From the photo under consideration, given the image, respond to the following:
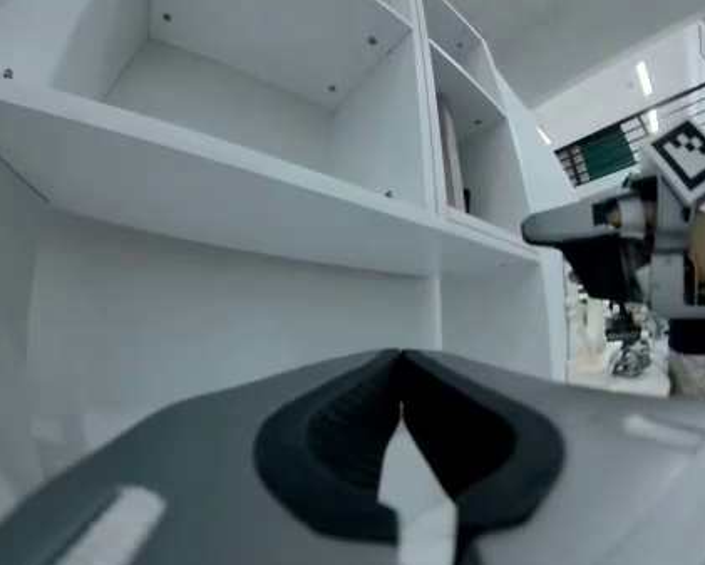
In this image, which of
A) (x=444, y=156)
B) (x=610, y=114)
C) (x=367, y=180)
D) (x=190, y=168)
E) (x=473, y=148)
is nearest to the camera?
(x=190, y=168)

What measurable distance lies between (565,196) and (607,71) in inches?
146.22

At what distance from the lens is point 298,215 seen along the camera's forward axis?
212 millimetres

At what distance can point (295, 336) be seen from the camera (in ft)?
1.329

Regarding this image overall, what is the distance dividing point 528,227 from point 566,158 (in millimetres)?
4784

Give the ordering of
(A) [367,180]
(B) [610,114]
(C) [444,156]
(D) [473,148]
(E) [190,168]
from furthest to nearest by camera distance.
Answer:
1. (B) [610,114]
2. (D) [473,148]
3. (C) [444,156]
4. (A) [367,180]
5. (E) [190,168]

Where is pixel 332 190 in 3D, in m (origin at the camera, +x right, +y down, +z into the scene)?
(-0.015, -0.065, 0.171)

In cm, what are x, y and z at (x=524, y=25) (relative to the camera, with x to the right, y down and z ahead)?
(255.8, -383.0, 202.0)

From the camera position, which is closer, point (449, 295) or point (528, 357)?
point (528, 357)

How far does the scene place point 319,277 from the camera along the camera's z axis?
431mm

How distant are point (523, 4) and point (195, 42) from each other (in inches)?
182.42

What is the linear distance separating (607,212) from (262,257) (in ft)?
1.374

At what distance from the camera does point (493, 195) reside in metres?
0.445

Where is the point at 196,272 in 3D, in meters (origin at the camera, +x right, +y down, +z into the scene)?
(-0.214, -0.007, 0.332)

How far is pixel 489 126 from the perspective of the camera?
1.445ft

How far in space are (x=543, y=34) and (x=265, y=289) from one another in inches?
199.79

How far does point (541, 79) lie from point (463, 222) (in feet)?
16.248

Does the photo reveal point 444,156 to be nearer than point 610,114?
Yes

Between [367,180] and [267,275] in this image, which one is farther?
[267,275]

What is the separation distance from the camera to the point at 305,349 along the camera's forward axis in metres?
0.413

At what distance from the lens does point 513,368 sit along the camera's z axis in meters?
0.419

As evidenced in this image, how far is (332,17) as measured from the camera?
247mm

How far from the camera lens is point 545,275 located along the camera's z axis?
381 millimetres
